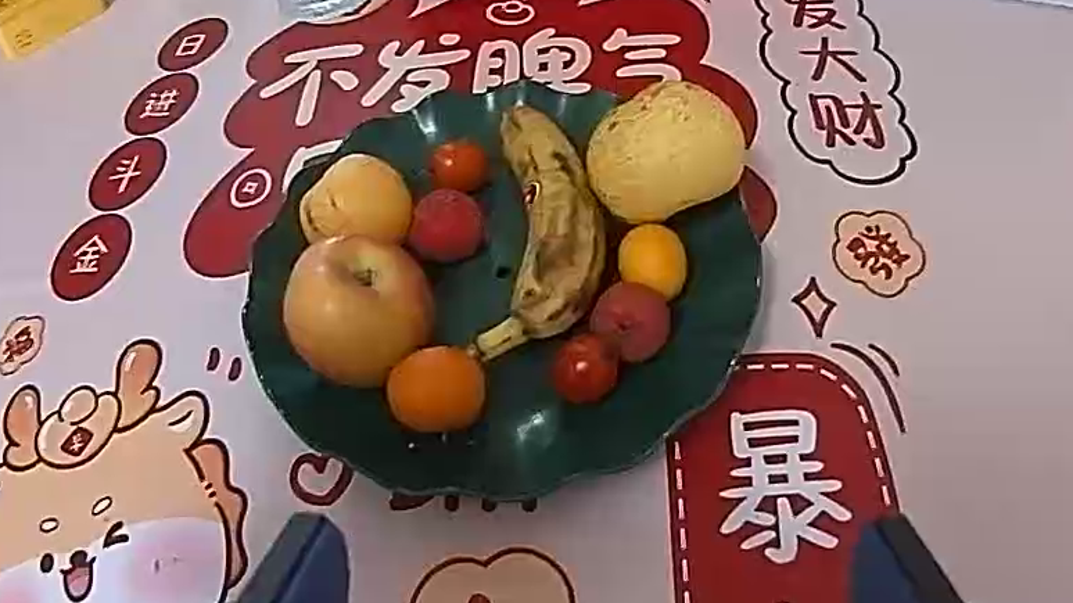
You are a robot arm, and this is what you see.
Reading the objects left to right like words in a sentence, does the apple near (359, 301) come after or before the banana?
before

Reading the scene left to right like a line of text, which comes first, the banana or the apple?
the apple

